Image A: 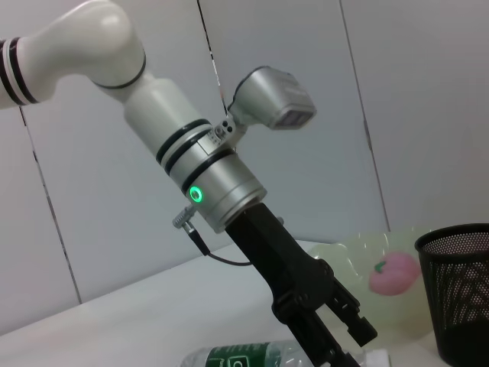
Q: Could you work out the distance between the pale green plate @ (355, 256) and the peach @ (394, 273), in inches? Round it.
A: 4 inches
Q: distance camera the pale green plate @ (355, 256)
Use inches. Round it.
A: 25 inches
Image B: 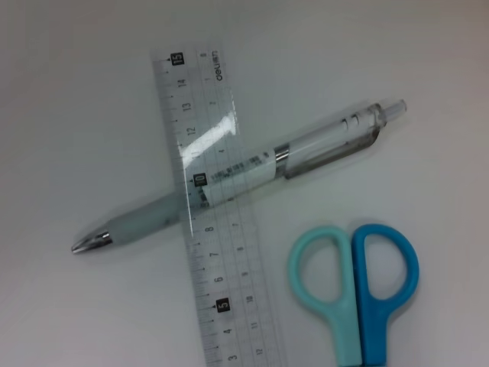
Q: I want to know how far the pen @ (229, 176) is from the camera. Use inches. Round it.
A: 7 inches
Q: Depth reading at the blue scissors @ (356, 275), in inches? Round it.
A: 7 inches
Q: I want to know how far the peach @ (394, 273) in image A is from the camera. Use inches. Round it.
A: 21 inches
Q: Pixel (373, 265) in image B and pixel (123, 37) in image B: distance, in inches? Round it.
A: 6 inches
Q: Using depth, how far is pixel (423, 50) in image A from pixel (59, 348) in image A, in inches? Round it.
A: 26 inches
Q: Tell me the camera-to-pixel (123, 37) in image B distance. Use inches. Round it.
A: 8 inches
